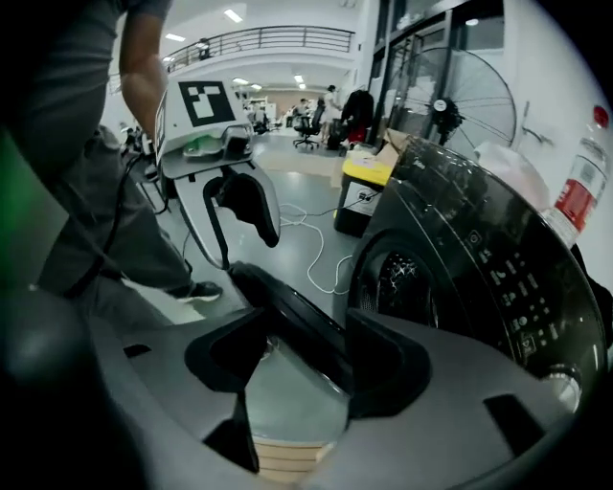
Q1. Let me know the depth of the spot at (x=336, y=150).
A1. I'd say 314.6 cm.

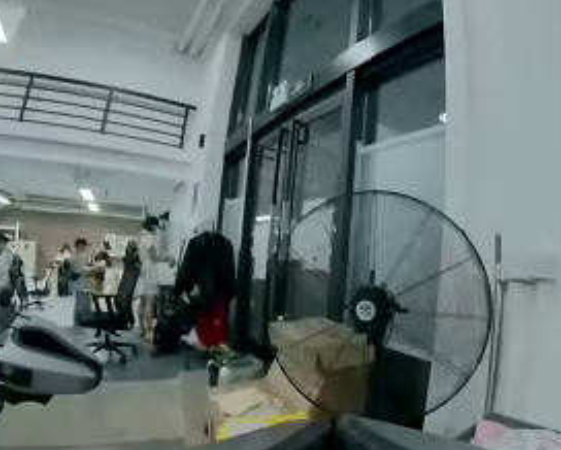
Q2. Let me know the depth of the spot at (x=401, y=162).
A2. I'd say 171.0 cm.

